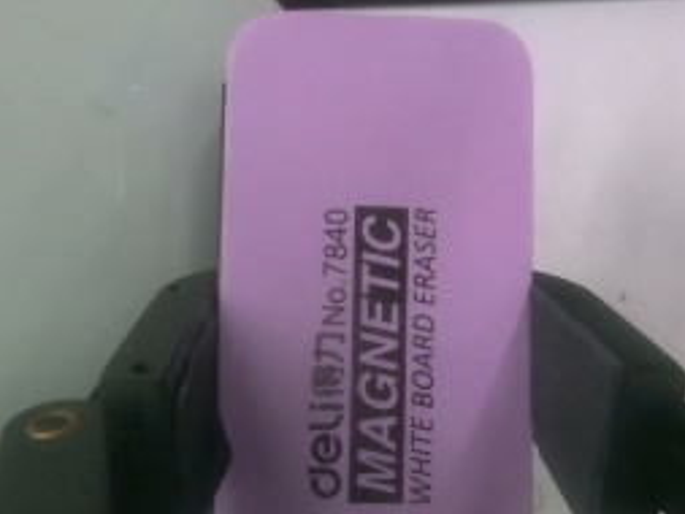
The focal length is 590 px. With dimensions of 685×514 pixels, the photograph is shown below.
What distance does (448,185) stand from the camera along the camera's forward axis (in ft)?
0.284

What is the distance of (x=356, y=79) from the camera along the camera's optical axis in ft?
0.293

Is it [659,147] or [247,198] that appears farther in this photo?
[659,147]

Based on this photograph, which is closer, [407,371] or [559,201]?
[407,371]

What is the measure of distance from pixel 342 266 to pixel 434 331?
0.052 ft

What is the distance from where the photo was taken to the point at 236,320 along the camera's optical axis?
0.271 ft

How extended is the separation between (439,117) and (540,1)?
0.417 metres

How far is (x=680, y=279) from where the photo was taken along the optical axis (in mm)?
291

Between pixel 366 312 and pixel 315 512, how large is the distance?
0.093ft

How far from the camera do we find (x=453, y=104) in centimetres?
8.8

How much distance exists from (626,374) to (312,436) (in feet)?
0.131

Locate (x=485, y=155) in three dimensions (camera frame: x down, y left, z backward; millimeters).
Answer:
(-15, -21, -87)

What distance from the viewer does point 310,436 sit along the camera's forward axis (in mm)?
80

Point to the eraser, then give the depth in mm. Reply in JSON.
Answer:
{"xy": [374, 293], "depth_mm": 84}

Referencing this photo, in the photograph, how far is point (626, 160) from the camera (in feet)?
1.120

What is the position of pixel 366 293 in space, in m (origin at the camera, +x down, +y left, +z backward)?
(0.005, -0.003, -0.084)

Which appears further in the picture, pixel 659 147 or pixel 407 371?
pixel 659 147

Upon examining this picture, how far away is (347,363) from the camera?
82 mm
